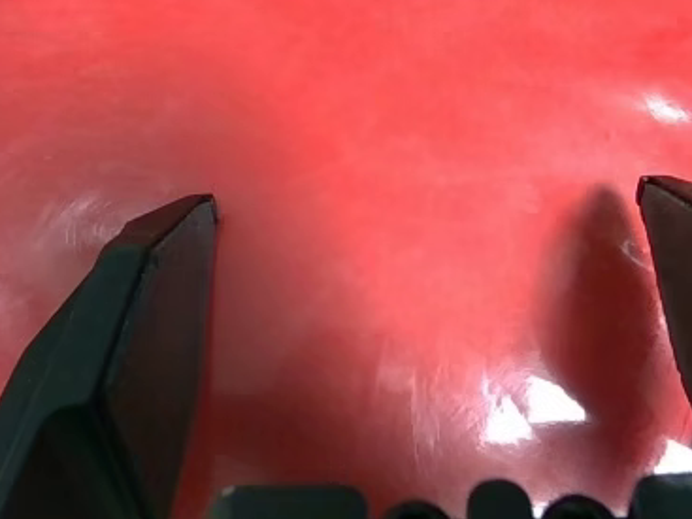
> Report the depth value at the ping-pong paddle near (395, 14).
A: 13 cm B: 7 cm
A
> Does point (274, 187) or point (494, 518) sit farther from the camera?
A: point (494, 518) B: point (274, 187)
B
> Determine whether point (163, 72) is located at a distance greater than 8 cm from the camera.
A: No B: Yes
B
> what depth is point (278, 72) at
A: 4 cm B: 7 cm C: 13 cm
C
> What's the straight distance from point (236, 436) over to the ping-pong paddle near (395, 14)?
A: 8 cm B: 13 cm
A
